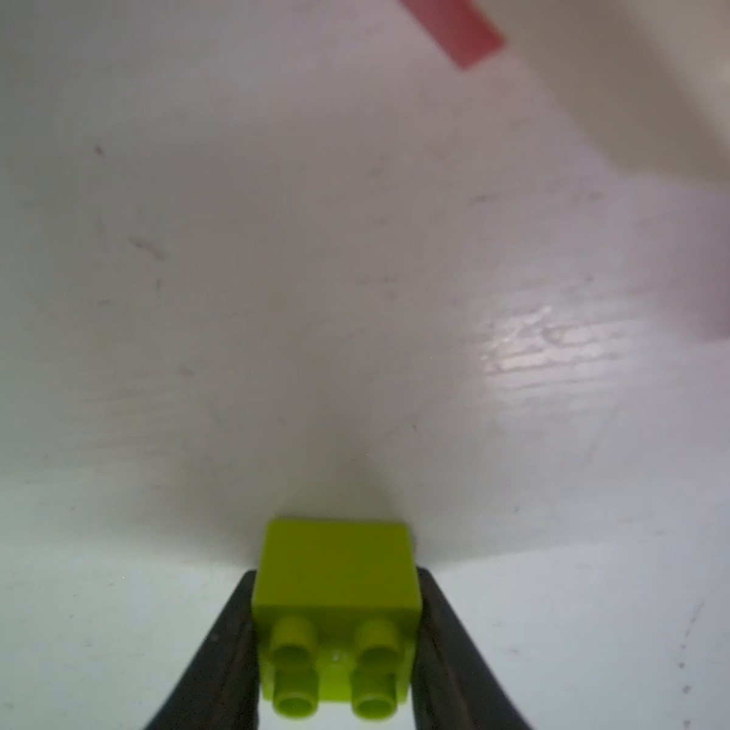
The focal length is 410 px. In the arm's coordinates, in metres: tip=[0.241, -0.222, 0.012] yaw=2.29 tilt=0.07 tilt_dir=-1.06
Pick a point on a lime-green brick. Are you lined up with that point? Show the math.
Lime-green brick: at (335, 594)
Spot straight below the gripper: (339, 589)
Gap right in the image ≈ 0.001 m
Gap up in the image ≈ 0.013 m
Image right, in the arm's axes = (cos(yaw), sin(yaw)) = (cos(2.29), sin(2.29)) = (-0.659, 0.752)
Image up, in the arm's axes = (-sin(yaw), cos(yaw)) = (-0.752, -0.659)
Move = gap right * image right + gap up * image up = 0.001 * (-0.659, 0.752) + 0.013 * (-0.752, -0.659) = (-0.010, -0.008) m
Target = tip + move = (0.241, -0.222) + (-0.010, -0.008) = (0.231, -0.230) m
Length of the move = sqrt((-0.010)^2 + (-0.008)^2) = 0.013 m
Lined up (within 0.02 m)? 0.013 < 0.02, so yes
